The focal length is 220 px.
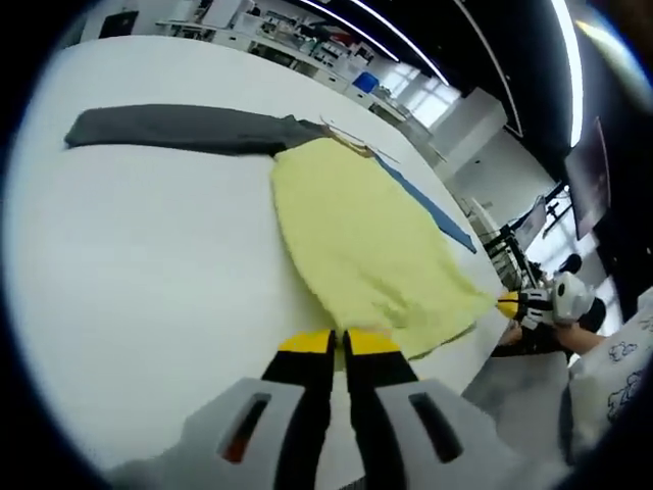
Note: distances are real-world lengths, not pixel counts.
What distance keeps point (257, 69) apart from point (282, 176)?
1.860 feet

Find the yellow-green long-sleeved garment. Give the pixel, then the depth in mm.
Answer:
(368, 245), 248 mm

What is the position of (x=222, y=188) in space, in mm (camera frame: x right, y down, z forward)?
(-108, -50, 182)

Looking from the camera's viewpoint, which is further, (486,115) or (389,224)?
(486,115)

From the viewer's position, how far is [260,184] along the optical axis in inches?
8.51

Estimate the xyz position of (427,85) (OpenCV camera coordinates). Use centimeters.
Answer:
(259.8, -442.5, 454.1)

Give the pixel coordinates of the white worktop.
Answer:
(123, 255)

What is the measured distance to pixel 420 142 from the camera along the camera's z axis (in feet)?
8.08

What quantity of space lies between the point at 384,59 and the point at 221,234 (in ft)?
27.11

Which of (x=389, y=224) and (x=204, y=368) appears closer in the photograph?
(x=204, y=368)

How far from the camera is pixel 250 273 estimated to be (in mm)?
152

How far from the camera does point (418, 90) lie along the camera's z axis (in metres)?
4.73

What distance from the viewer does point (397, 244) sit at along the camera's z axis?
28.6 centimetres

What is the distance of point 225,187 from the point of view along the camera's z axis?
185mm

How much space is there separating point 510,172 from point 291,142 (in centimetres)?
527.0

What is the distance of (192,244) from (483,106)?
4920 mm

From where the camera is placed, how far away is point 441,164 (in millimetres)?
3798

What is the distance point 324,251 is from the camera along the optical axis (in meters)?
0.20

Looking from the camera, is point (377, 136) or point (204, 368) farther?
point (377, 136)
